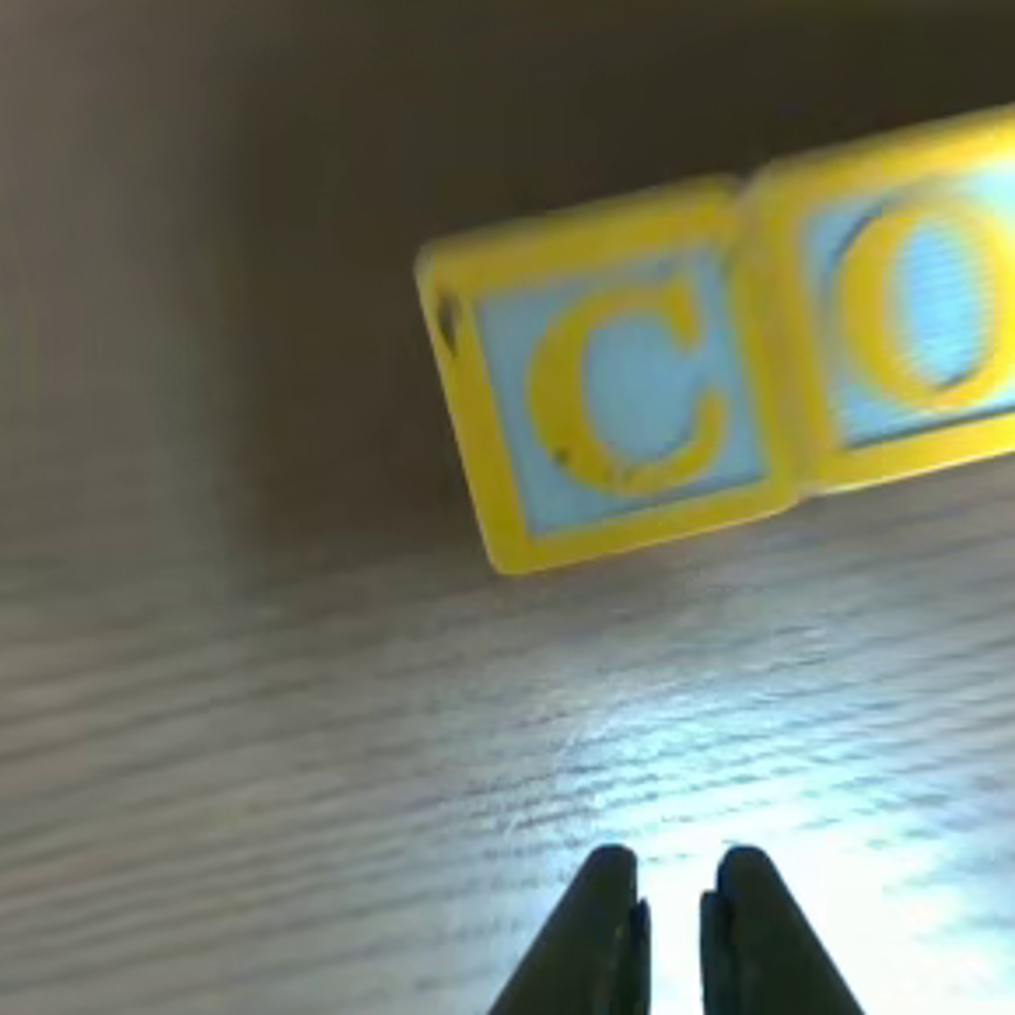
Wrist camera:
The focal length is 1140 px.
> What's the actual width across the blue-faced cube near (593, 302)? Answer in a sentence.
The estimated width of the blue-faced cube near (593, 302) is 28mm.
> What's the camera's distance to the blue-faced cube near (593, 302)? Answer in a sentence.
The distance from the camera to the blue-faced cube near (593, 302) is 98mm.
